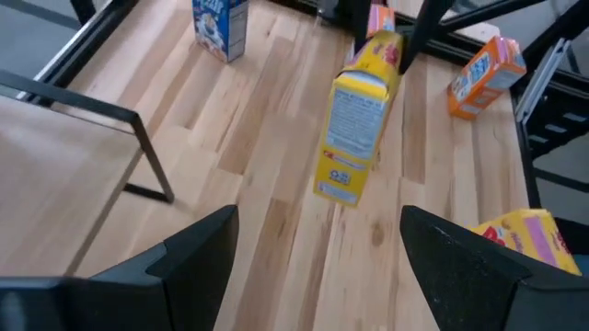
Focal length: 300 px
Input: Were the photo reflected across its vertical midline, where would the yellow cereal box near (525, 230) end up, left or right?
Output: left
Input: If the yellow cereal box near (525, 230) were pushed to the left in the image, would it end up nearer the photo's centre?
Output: yes
